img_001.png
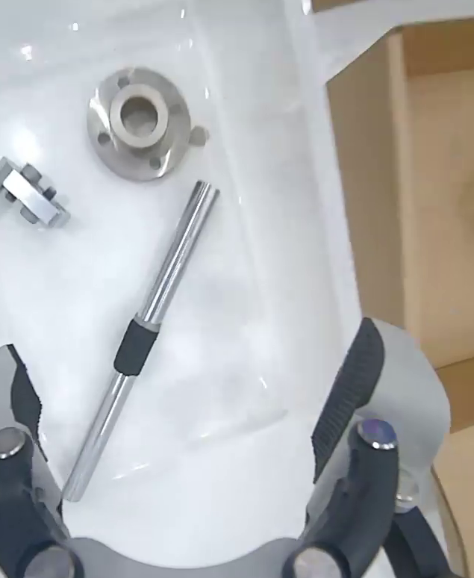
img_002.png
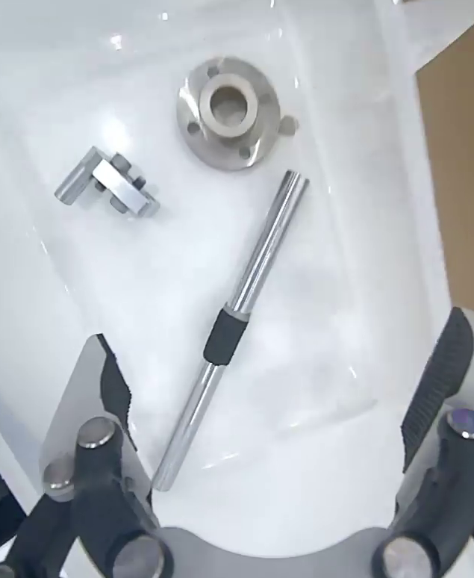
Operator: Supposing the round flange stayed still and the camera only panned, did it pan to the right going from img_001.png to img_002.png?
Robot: No.
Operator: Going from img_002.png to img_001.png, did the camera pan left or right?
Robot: Right.
